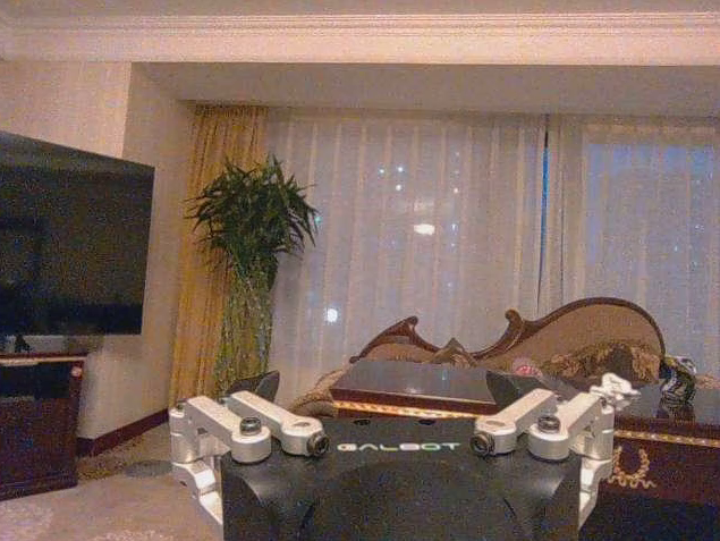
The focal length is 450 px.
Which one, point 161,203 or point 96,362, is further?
point 161,203

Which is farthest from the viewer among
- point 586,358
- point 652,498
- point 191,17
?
point 191,17

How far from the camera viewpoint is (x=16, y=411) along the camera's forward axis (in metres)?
2.04

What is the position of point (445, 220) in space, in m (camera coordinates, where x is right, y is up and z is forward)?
(0.612, 0.359, 3.226)

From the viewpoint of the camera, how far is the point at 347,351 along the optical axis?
10.648 ft

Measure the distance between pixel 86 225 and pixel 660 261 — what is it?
356.4cm

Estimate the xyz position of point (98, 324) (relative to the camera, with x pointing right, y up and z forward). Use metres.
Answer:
(-1.375, -0.286, 2.333)

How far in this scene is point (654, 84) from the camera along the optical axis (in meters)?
2.51

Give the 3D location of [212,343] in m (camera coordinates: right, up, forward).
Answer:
(-1.052, -0.519, 3.184)

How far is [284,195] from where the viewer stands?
243.7 centimetres

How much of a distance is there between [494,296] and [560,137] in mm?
1240

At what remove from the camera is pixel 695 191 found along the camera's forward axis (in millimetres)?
3075

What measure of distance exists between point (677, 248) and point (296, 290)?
268.5cm

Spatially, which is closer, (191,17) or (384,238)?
(191,17)

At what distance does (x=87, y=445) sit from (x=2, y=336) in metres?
0.79

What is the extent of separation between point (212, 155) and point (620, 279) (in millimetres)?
3041

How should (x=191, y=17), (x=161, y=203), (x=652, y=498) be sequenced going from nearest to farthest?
(x=652, y=498)
(x=191, y=17)
(x=161, y=203)

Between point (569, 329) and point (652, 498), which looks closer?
point (652, 498)

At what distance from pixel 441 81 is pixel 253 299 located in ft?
5.56

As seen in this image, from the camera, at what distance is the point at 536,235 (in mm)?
3144

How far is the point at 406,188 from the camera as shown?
3.28 m

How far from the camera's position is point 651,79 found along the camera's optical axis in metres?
2.46

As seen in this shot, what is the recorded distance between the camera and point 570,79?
252.7cm
